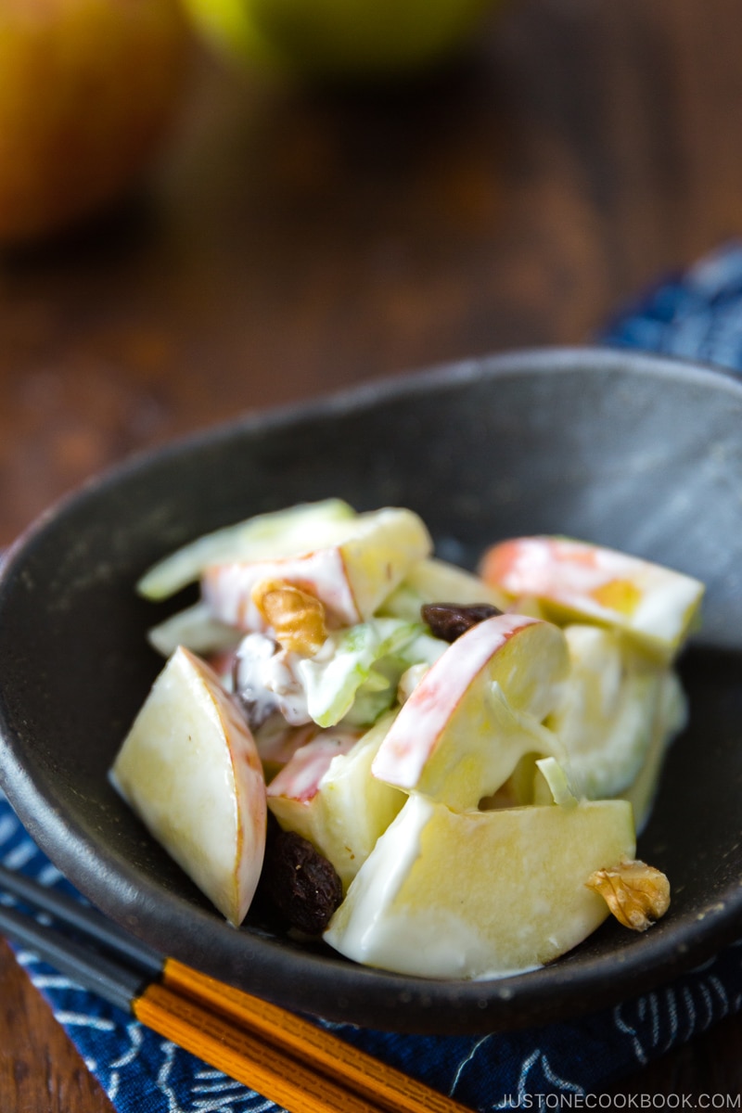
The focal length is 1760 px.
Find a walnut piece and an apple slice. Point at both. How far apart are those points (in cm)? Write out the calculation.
Walnut piece: pixel (633, 892), depth: about 26.8 cm
Apple slice: pixel (479, 887), depth: about 26.3 cm
Gap across the image: about 2.4 cm
Depth gap = 26.8 - 26.3 = 0.5 cm
Straight-line distance = sqrt(gap across the image^2 + depth gap^2) = sqrt(2.4^2 + 0.5^2) = 2.5 cm
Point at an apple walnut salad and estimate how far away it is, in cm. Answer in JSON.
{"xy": [409, 735], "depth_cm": 26.6}
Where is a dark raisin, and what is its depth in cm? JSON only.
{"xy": [300, 881], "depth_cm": 27.2}
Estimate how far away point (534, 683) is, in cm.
28.8
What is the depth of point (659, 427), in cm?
34.4
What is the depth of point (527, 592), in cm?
32.2
